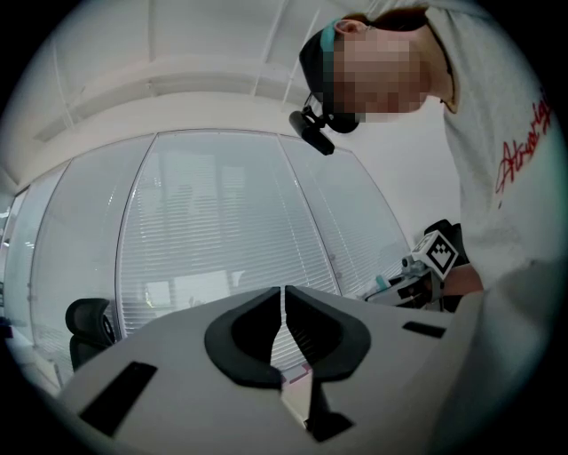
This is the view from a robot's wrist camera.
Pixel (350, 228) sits 36.2 in from the camera.
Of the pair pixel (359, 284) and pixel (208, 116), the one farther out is pixel (208, 116).
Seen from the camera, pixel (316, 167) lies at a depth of 44.0 in.
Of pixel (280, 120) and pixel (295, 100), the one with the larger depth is pixel (295, 100).
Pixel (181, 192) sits 24.8 in from the camera.
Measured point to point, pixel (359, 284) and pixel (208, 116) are 74.2 in apart.
